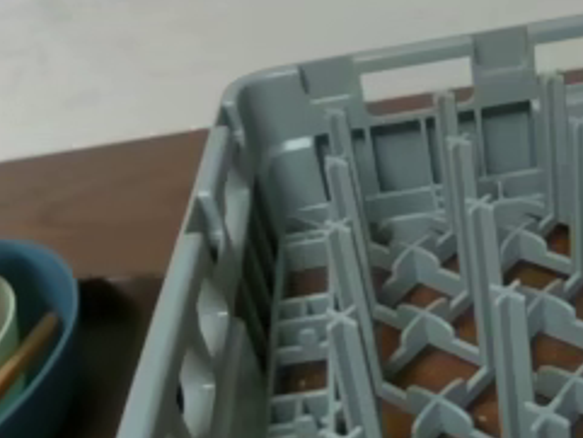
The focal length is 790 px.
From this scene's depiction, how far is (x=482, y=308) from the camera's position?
12.54 inches

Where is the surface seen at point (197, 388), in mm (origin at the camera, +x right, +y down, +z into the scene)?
(-31, 56, 268)

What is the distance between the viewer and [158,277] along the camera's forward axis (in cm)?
46.7

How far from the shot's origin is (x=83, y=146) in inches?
25.98

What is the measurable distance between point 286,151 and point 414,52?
8.9 centimetres

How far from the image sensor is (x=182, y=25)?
601 millimetres

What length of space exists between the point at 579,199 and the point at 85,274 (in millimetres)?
291

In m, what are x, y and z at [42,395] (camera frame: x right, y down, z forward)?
(-0.101, 0.072, 0.334)

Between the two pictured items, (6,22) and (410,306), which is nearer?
(410,306)

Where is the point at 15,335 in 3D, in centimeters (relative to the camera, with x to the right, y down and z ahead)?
(-12.2, 5.2, 36.8)

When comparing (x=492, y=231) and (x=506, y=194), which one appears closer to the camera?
(x=492, y=231)

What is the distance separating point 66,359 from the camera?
0.348 metres

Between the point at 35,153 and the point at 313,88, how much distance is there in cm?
32.5

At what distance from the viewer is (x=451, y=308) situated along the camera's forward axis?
36.1 cm

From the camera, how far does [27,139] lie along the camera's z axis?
659 mm

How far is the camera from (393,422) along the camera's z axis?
0.316 metres

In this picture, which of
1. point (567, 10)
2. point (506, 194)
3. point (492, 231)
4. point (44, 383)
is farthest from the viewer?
point (567, 10)

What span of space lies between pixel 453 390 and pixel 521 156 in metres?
0.175

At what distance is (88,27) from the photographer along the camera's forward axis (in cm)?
60.9

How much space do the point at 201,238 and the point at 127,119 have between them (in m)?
0.370

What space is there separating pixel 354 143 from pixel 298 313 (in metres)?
0.106

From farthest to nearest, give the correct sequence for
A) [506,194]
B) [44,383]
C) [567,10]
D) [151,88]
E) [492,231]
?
[151,88]
[567,10]
[506,194]
[44,383]
[492,231]

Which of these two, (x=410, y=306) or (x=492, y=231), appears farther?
(x=410, y=306)
